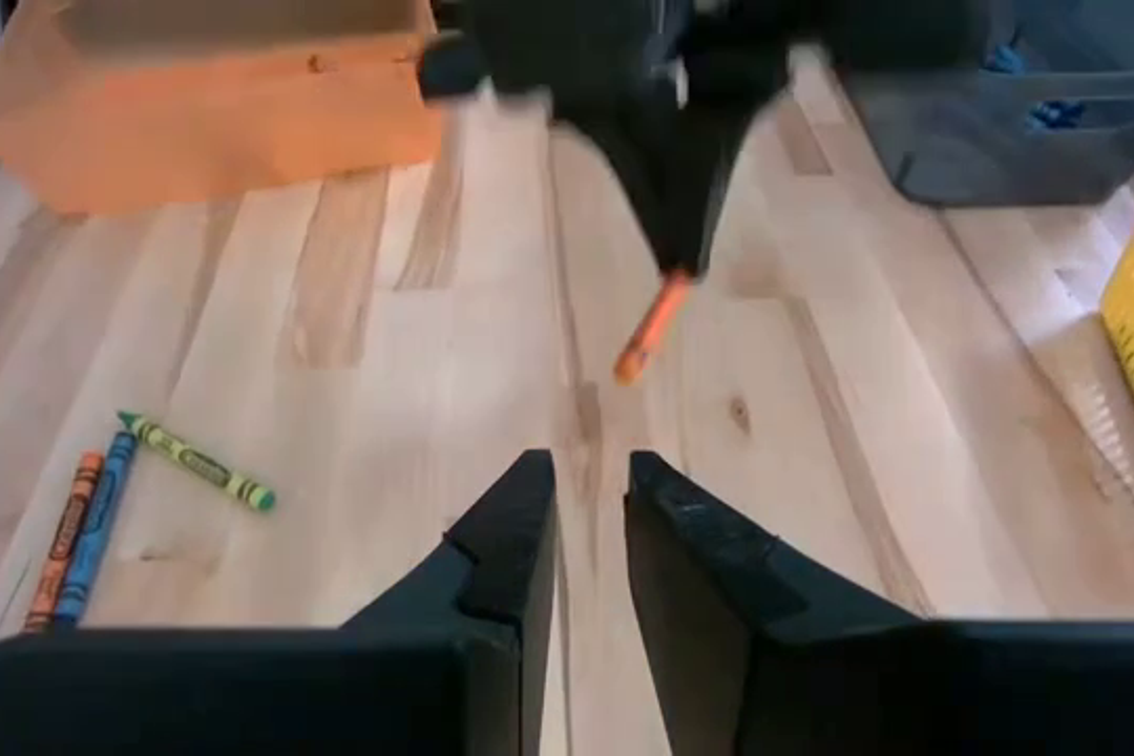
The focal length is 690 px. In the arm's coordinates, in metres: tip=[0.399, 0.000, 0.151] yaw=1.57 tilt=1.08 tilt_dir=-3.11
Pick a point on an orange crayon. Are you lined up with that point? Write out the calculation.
Orange crayon: pixel (91, 460)
Spot straight below the gripper: (594, 737)
Error right in the picture ≈ -0.208 m
Error up in the picture ≈ 0.104 m
Picture right, in the arm's axes = (cos(yaw), sin(yaw)) = (cos(1.57), sin(1.57)) = (0.001, 1.000)
Picture up, in the arm's axes = (-sin(yaw), cos(yaw)) = (-1.000, 0.001)
Move = error right * picture right + error up * picture up = -0.208 * (0.001, 1.000) + 0.104 * (-1.000, 0.001) = (-0.104, -0.208) m
Target = tip + move = (0.399, 0.000) + (-0.104, -0.208) = (0.295, -0.208) m
Distance to move = sqrt((-0.104)^2 + (-0.208)^2) = 0.233 m
Lined up (within 0.02 m)? 0.233 >= 0.02, so no
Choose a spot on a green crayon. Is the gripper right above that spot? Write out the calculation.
Green crayon: pixel (244, 490)
Spot straight below the gripper: (594, 737)
Error right in the picture ≈ -0.139 m
Error up in the picture ≈ 0.091 m
Picture right, in the arm's axes = (cos(yaw), sin(yaw)) = (cos(1.57), sin(1.57)) = (0.001, 1.000)
Picture up, in the arm's axes = (-sin(yaw), cos(yaw)) = (-1.000, 0.001)
Move = error right * picture right + error up * picture up = -0.139 * (0.001, 1.000) + 0.091 * (-1.000, 0.001) = (-0.091, -0.139) m
Target = tip + move = (0.399, 0.000) + (-0.091, -0.139) = (0.308, -0.139) m
Distance to move = sqrt((-0.091)^2 + (-0.139)^2) = 0.166 m
Lined up (within 0.02 m)? 0.166 >= 0.02, so no
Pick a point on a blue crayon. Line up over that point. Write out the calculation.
Blue crayon: pixel (72, 599)
Spot straight below the gripper: (594, 737)
Error right in the picture ≈ -0.192 m
Error up in the picture ≈ 0.045 m
Picture right, in the arm's axes = (cos(yaw), sin(yaw)) = (cos(1.57), sin(1.57)) = (0.001, 1.000)
Picture up, in the arm's axes = (-sin(yaw), cos(yaw)) = (-1.000, 0.001)
Move = error right * picture right + error up * picture up = -0.192 * (0.001, 1.000) + 0.045 * (-1.000, 0.001) = (-0.045, -0.192) m
Target = tip + move = (0.399, 0.000) + (-0.045, -0.192) = (0.354, -0.192) m
Distance to move = sqrt((-0.045)^2 + (-0.192)^2) = 0.197 m
Lined up before the move (within 0.02 m)? 0.197 >= 0.02, so no
